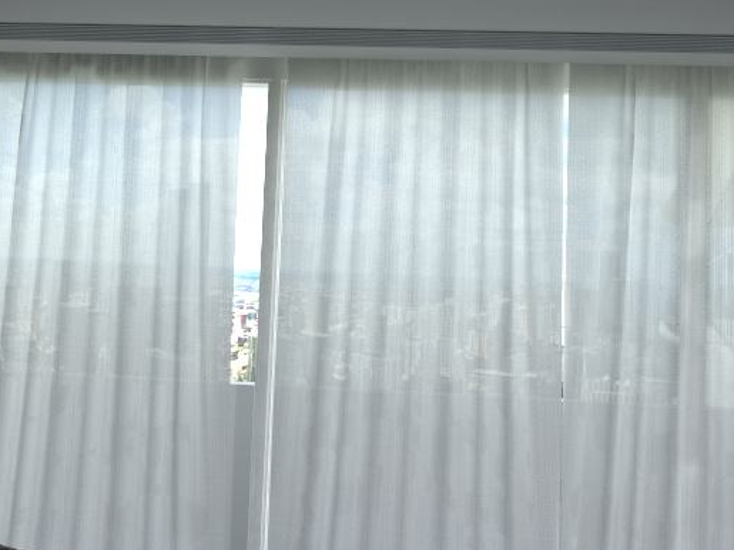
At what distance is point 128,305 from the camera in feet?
16.6

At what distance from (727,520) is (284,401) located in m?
1.73

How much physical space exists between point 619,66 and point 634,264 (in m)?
0.78

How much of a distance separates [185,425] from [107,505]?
447 millimetres

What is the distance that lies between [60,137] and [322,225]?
1.17 m

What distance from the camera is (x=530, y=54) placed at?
15.9 feet

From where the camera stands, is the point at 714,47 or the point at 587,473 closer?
the point at 714,47

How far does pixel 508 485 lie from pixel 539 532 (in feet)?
0.72

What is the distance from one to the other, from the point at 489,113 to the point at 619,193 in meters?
0.59

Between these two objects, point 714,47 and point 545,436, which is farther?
point 545,436

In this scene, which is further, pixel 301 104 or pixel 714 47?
pixel 301 104

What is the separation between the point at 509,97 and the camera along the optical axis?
16.4ft

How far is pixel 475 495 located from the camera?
195 inches

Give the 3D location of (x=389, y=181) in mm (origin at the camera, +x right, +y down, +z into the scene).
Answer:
(88, -370, 4994)

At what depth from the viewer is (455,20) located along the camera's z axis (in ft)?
14.3

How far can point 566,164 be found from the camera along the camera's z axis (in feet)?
17.2

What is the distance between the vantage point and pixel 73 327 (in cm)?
508

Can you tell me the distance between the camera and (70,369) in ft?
16.7

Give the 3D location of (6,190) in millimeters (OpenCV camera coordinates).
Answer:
(-1505, -352, 5136)

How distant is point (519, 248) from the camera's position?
5038mm

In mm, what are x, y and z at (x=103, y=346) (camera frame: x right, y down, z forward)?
(-1080, 297, 5109)
